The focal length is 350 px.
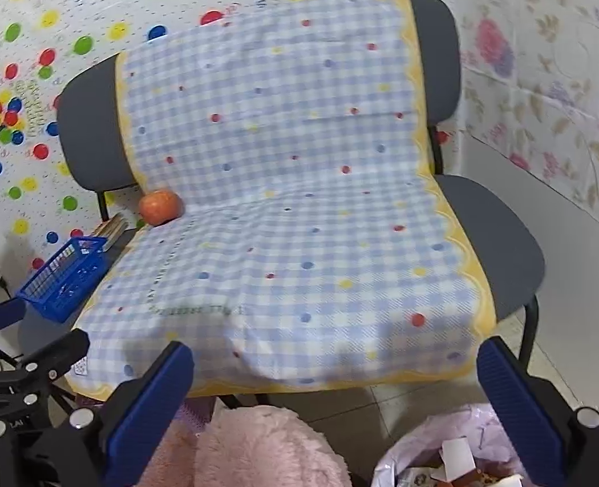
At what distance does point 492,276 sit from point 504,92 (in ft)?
1.73

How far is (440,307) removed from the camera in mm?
357

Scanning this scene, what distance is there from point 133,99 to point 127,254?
0.983 ft

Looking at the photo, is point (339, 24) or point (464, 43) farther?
point (464, 43)

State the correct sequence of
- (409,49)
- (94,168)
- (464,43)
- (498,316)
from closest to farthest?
(498,316)
(409,49)
(94,168)
(464,43)

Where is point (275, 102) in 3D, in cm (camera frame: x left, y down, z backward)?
(4.7, -25.0, -59.2)

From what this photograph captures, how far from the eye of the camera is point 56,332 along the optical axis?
0.45m

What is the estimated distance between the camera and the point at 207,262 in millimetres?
488

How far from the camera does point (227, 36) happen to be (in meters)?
0.55

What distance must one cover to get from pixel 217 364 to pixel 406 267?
0.26 metres

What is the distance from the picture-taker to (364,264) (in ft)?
1.44

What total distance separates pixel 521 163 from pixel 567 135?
0.18 m

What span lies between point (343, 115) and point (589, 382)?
30.69 inches

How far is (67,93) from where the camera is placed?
1.984 feet

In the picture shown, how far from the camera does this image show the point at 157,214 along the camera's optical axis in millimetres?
647

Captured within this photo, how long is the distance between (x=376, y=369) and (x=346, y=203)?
0.29 metres

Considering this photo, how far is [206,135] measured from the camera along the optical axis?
2.011ft

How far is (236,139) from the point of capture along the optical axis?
61.9cm

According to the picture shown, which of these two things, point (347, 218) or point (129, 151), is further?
point (129, 151)

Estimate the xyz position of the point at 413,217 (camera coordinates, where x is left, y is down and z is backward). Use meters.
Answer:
(-0.169, -0.039, -0.504)

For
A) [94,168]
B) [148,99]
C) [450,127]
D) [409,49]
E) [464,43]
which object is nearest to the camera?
[409,49]

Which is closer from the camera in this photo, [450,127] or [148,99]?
[148,99]

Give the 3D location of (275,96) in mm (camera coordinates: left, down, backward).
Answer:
(47, -260, -588)
